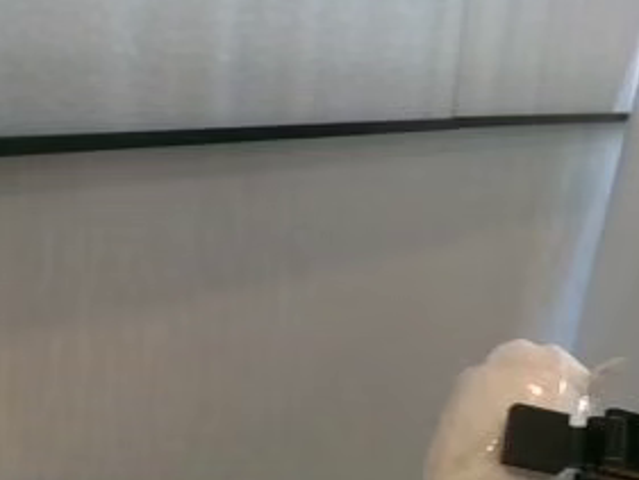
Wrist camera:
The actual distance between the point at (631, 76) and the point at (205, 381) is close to 0.79 m.
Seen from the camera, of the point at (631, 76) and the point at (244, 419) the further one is the point at (631, 76).
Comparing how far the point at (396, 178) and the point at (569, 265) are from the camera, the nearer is the point at (396, 178).
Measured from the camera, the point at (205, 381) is 0.73 m away.
